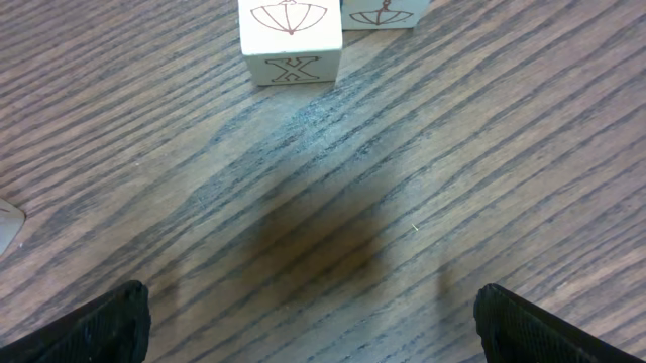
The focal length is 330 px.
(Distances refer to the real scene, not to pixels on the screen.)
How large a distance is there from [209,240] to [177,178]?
0.085 feet

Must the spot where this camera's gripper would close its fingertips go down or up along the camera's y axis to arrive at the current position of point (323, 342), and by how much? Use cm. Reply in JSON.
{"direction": "down", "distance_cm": 2.5}

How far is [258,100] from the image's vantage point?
12.3cm

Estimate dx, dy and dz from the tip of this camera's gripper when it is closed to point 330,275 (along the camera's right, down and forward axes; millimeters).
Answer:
(4, 1, 26)

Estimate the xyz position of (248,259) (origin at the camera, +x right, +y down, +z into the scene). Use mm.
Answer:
(-26, 29, 121)

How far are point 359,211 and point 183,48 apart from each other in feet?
0.297

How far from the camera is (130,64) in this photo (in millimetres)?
122

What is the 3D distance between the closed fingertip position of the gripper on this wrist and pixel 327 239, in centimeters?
3.0

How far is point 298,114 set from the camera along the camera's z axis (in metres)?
0.123

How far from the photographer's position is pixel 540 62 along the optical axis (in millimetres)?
127

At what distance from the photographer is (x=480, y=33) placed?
12.7 centimetres

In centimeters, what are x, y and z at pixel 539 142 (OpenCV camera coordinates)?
(8.5, -1.4, 12.6)

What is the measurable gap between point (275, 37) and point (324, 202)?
5.9cm

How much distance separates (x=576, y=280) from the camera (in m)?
0.124

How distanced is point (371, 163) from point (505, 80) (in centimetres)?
6.2

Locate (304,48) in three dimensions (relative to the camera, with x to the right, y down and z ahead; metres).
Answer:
(-0.005, -0.038, 0.094)

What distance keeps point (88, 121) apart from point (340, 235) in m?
0.103

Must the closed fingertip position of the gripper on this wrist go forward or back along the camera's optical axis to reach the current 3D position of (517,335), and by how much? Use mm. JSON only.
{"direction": "back", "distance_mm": 19}

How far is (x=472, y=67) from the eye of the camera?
0.126m

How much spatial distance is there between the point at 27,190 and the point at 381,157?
0.131m

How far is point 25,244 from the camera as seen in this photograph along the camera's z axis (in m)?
0.119

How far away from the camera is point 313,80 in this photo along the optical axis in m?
0.119
